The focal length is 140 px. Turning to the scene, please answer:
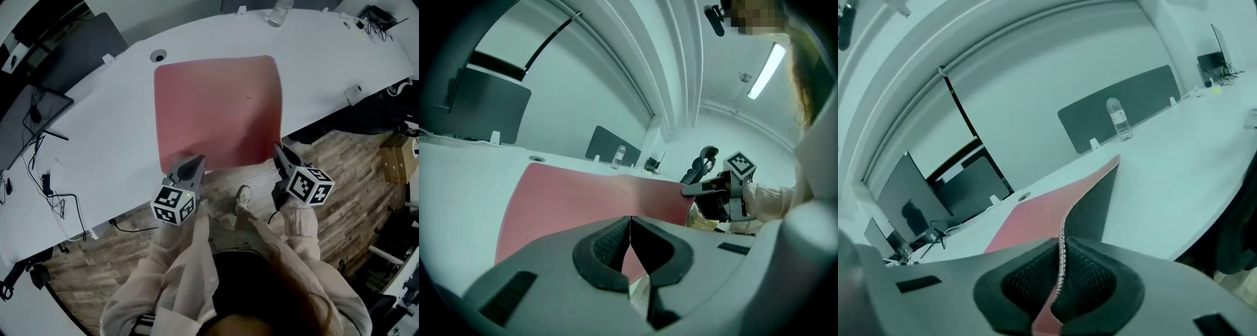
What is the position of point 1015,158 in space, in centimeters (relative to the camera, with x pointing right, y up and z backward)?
(-22.5, 6.8, -94.1)

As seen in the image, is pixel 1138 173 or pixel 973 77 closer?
pixel 1138 173

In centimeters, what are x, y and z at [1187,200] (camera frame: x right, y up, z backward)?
(22.8, -5.4, -15.5)

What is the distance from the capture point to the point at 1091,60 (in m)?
0.78

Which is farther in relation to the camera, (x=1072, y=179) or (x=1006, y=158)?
(x=1006, y=158)

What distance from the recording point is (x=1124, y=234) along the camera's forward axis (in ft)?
0.61

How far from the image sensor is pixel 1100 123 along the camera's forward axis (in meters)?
0.62

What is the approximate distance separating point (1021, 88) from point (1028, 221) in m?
0.82

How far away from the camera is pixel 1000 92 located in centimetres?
83.9

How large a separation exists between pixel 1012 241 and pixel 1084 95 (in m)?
0.91

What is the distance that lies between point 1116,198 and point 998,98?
3.022 feet

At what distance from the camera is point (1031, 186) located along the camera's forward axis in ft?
2.24

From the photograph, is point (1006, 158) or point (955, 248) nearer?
point (955, 248)

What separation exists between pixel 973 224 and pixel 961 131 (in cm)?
64.3

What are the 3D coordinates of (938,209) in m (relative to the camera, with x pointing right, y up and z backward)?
(-0.510, -0.186, -0.548)

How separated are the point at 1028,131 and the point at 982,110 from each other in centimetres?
35.2

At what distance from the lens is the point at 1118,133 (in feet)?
1.80

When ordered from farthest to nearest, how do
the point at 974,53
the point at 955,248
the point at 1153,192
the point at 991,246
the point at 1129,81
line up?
the point at 974,53 → the point at 1129,81 → the point at 955,248 → the point at 991,246 → the point at 1153,192

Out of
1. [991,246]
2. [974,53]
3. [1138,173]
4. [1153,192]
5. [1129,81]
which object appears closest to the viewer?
[1153,192]

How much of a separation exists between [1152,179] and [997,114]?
0.93m

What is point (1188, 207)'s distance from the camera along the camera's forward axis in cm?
14.4

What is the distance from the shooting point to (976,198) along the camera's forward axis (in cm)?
70.8

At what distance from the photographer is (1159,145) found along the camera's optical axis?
13.70 inches
